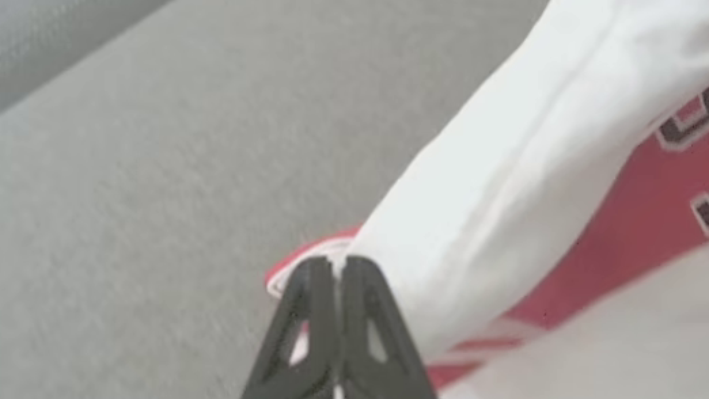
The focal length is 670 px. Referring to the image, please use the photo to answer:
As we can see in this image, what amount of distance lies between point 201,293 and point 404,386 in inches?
7.22

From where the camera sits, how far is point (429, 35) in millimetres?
316

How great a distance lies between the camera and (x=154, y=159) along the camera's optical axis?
30.9 cm

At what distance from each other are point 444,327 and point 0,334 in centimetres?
21.2

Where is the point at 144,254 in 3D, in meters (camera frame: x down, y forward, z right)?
(0.023, 0.272, -0.087)

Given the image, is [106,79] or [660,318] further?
[106,79]

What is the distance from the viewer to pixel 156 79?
352 millimetres

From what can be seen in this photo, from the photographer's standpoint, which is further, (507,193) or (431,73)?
(431,73)

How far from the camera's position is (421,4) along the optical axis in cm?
33.4

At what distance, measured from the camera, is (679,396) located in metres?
0.19

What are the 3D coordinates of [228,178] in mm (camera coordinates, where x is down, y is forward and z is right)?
(-9, 288, -55)

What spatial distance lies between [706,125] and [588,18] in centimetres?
11.2

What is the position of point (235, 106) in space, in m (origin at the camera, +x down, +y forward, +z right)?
(-0.044, 0.318, -0.057)

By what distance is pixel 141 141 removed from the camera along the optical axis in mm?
320

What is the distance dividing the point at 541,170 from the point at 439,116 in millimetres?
144

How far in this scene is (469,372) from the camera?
0.672 ft

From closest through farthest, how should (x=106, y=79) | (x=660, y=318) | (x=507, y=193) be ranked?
(x=507, y=193) < (x=660, y=318) < (x=106, y=79)

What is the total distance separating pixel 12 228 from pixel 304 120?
14.5 centimetres

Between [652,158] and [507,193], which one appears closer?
[507,193]

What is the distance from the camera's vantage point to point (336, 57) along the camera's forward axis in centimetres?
32.3

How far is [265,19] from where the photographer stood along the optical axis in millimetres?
361

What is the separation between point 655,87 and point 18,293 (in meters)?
0.25

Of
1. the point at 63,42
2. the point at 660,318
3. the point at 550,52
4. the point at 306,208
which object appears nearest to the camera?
the point at 550,52
